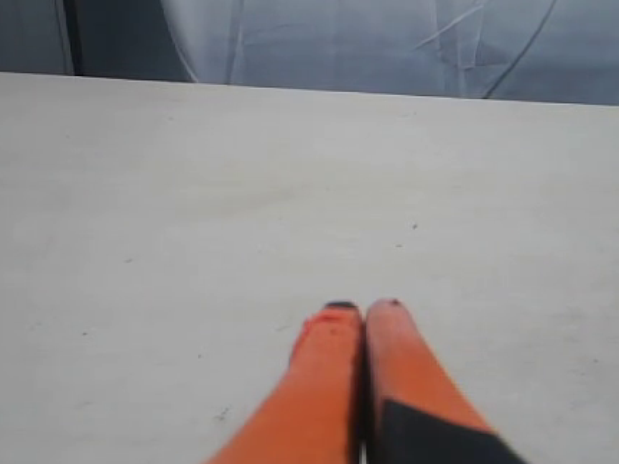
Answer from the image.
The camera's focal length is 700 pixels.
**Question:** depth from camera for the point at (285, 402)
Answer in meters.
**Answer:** about 0.086 m

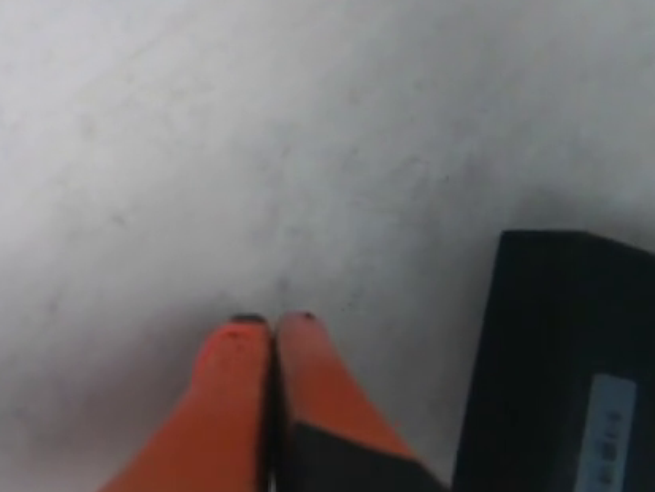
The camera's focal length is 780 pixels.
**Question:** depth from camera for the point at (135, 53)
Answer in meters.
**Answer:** about 0.126 m

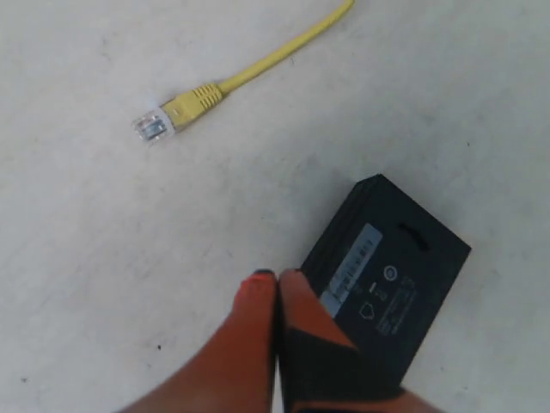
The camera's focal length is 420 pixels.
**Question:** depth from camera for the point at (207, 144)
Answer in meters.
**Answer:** about 0.187 m

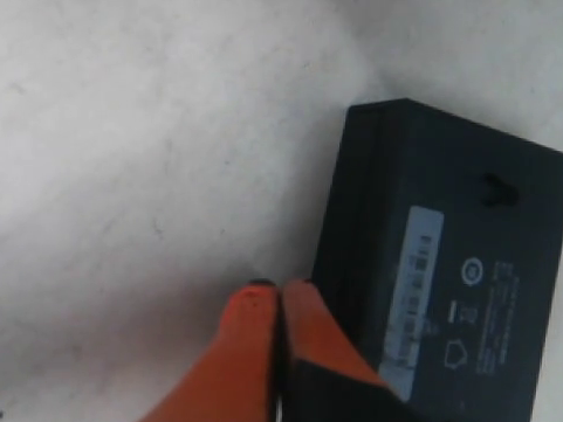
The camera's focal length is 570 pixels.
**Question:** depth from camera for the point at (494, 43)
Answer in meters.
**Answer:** about 0.156 m

